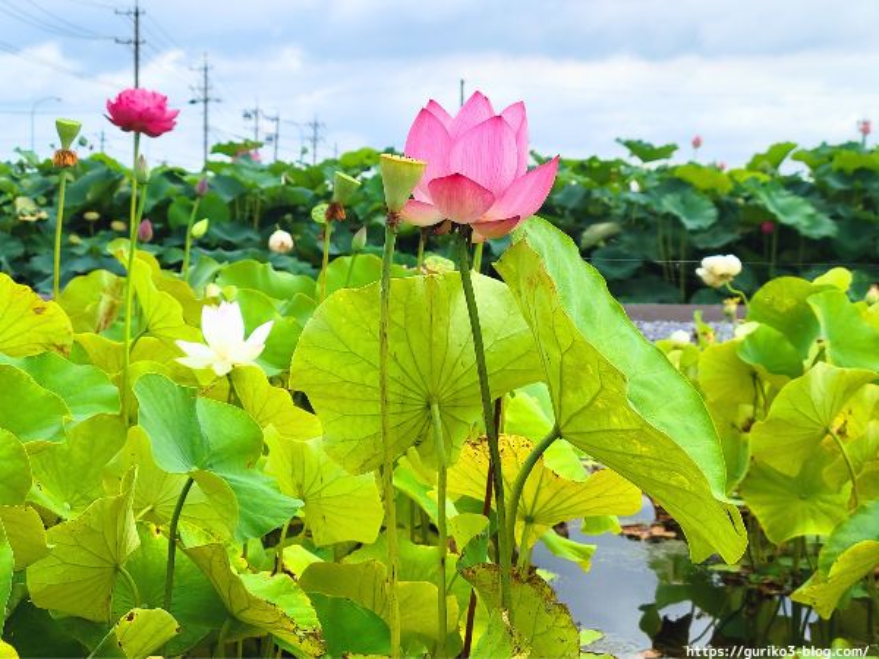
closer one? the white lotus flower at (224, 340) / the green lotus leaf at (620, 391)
the green lotus leaf
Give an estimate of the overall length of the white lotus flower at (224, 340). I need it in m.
around 0.19 m
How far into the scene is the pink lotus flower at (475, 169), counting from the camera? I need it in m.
around 2.08 m
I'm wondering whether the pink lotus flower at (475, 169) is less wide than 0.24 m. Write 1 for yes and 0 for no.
1
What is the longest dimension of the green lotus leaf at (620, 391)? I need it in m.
around 0.51 m
